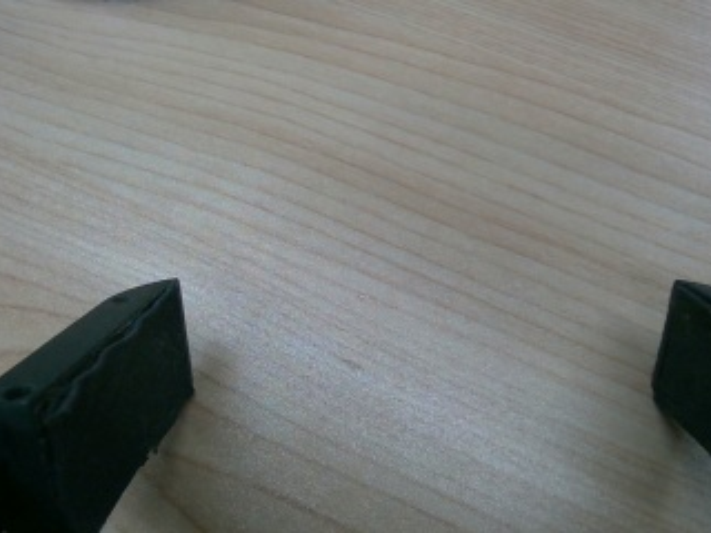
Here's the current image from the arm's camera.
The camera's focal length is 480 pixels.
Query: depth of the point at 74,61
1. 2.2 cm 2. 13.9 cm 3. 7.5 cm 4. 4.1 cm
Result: 2.
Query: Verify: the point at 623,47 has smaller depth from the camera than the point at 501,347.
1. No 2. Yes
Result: 1.
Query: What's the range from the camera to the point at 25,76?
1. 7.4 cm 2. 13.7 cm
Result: 2.
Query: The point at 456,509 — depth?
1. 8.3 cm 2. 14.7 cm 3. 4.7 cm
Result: 1.
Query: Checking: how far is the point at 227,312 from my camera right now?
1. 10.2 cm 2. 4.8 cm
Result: 1.
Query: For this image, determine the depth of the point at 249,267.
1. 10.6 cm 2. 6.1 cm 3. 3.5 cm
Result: 1.
